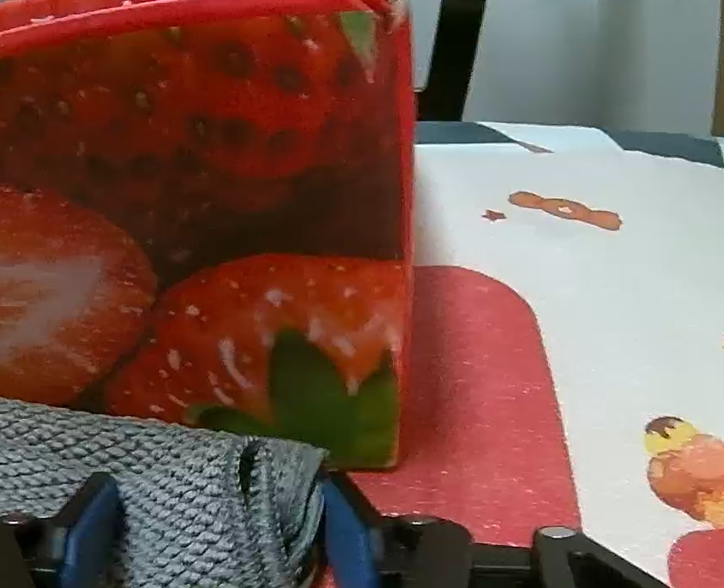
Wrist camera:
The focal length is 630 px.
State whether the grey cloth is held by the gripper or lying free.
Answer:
Held by the gripper
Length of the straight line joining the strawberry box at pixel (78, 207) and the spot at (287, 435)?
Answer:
82 millimeters
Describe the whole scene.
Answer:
A gripper with blue pads holds a grey textured cloth at the bottom left, in front of a red box covered in pictures of strawberries. The box stands on a white surface with red areas and orange and yellow printed designs. Behind it are a dark upright object and a pale grey background.
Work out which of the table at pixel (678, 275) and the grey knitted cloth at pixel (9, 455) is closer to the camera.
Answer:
the grey knitted cloth
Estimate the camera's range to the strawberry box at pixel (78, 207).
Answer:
134 millimeters
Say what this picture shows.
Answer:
A robot gripper holds a grey textured cloth in front of a red box printed with strawberries, on a surface with a red, white and orange pattern.
